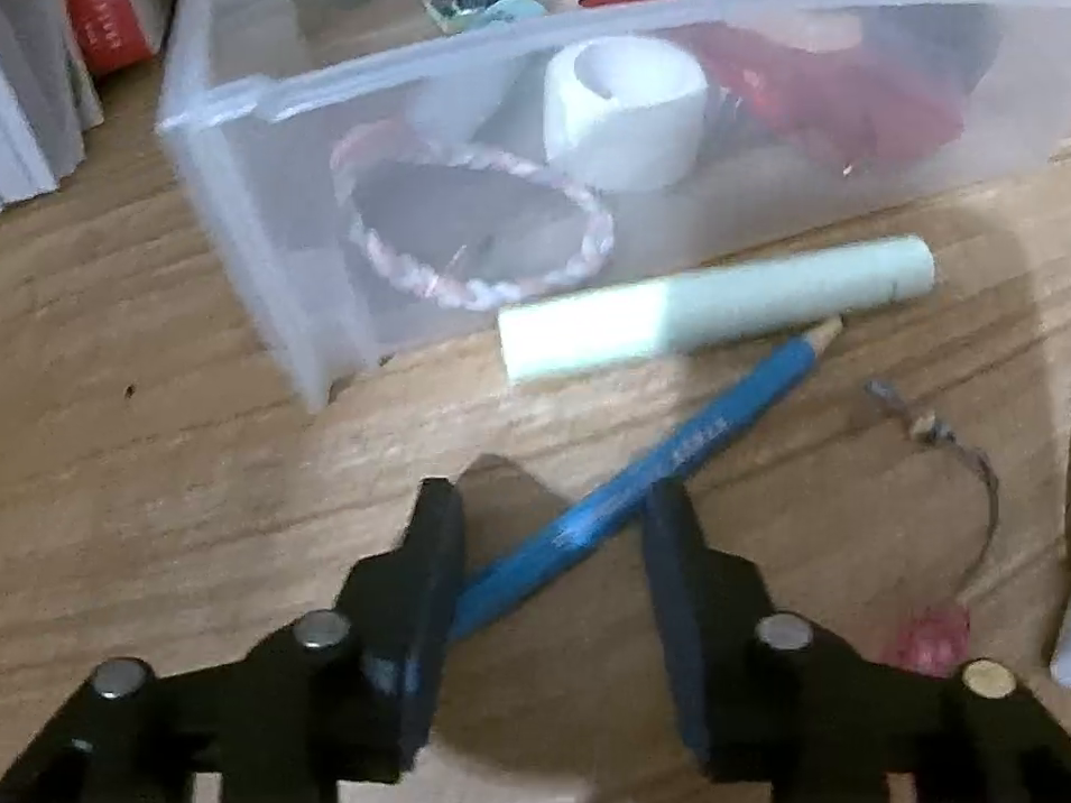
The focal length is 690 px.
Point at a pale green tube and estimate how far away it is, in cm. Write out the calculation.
Pixel: (696, 308)
Endpoints: (710, 270), (724, 341)
Size in the image = sqrt((724 - 710)**2 + (341 - 270)**2) = 72 px
True size ~ 1.6 cm
Depth = focal length * true size / size in the image = 690 * 1.6 / 72 = 15.3 cm
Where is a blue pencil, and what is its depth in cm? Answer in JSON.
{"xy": [584, 526], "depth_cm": 12.4}
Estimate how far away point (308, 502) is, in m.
0.131
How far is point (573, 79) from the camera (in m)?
0.104
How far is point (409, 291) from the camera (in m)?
0.133
